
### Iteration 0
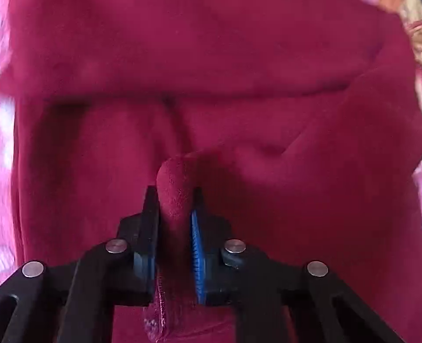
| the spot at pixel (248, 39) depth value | 16.5cm. |
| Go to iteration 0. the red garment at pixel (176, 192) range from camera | 10.7cm. |

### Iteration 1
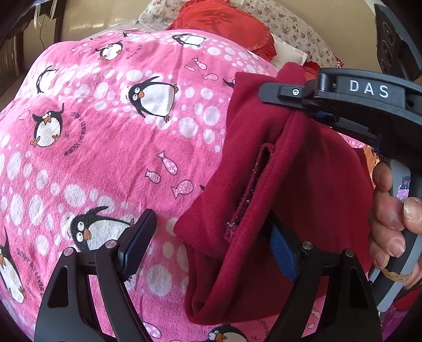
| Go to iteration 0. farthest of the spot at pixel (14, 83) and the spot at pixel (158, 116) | The spot at pixel (158, 116). |
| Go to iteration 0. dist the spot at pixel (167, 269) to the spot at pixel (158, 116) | 8.3cm. |
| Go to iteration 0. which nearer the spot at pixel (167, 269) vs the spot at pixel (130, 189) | The spot at pixel (167, 269). |
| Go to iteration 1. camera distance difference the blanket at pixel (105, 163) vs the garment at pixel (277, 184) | 2.7cm. |
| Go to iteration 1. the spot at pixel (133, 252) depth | 7.1cm. |
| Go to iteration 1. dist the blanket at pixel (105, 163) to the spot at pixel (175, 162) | 6.1cm. |
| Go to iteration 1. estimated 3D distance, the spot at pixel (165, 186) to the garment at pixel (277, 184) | 8.6cm. |
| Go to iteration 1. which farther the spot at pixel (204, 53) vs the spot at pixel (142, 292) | The spot at pixel (204, 53). |
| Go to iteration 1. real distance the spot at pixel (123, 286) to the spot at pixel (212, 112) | 16.3cm. |
